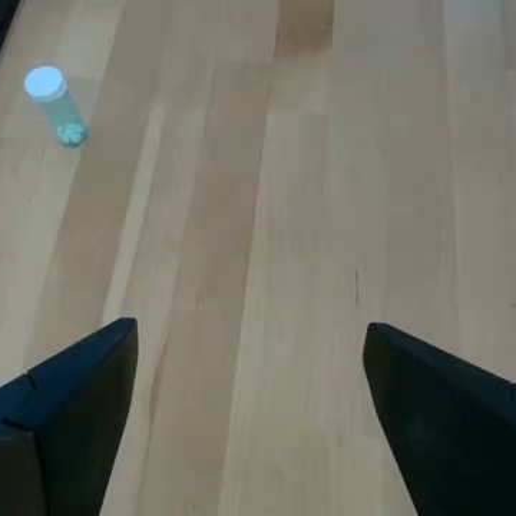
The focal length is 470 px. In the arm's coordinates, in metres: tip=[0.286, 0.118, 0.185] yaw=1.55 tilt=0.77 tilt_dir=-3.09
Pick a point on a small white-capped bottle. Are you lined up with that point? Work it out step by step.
Small white-capped bottle: at (45, 80)
Spot straight below the gripper: (249, 421)
Error right in the picture ≈ -0.134 m
Error up in the picture ≈ 0.216 m
Picture right, in the arm's axes = (cos(yaw), sin(yaw)) = (cos(1.55), sin(1.55)) = (0.021, 1.000)
Picture up, in the arm's axes = (-sin(yaw), cos(yaw)) = (-1.000, 0.021)
Move = error right * picture right + error up * picture up = -0.134 * (0.021, 1.000) + 0.216 * (-1.000, 0.021) = (-0.219, -0.129) m
New position = tip + move = (0.286, 0.118) + (-0.219, -0.129) = (0.067, -0.011) m
Length of the move = sqrt((-0.219)^2 + (-0.129)^2) = 0.254 m
Lined up (within 0.02 m)? 0.254 >= 0.02, so no
